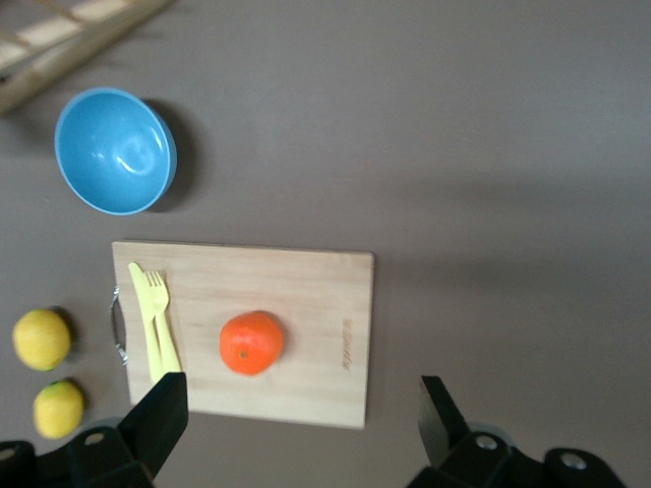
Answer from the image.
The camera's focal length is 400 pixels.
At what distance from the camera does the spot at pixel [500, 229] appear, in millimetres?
456 millimetres
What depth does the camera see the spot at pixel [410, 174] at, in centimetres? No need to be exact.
45 centimetres
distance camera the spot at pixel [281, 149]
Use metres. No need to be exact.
0.46 metres
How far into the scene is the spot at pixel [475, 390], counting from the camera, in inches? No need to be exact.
20 inches
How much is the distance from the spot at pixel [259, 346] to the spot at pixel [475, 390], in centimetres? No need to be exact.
28 centimetres
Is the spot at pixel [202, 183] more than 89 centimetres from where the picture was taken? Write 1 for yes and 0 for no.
0
